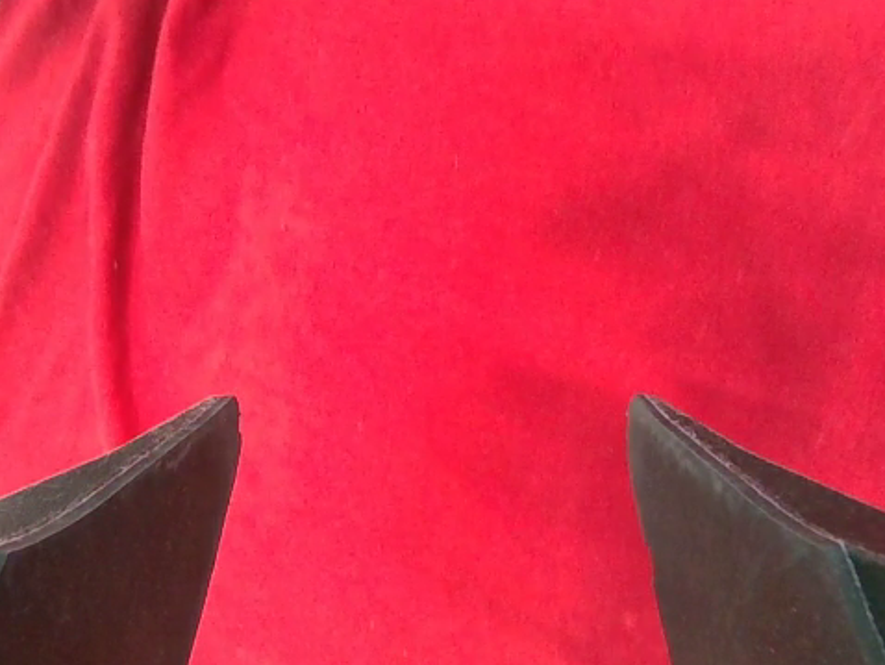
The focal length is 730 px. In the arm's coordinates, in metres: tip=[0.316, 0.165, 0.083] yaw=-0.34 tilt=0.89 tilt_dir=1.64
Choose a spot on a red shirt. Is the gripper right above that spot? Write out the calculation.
Red shirt: pixel (426, 163)
Going straight down, the gripper lands at: (537, 370)
Error right in the picture ≈ -0.035 m
Error up in the picture ≈ 0.060 m
Picture right, in the arm's axes = (cos(yaw), sin(yaw)) = (cos(-0.34), sin(-0.34)) = (0.943, -0.333)
Picture up, in the arm's axes = (-sin(yaw), cos(yaw)) = (0.333, 0.943)
Move = error right × picture right + error up × picture up = -0.035 × (0.943, -0.333) + 0.060 × (0.333, 0.943) = (-0.013, 0.068) m
Target = tip + move = (0.316, 0.165) + (-0.013, 0.068) = (0.303, 0.233) m
Distance to move = √((-0.013)² + 0.068²) = 0.069 m
Lined up (within 0.02 m)? 0.069 ≥ 0.02, so no
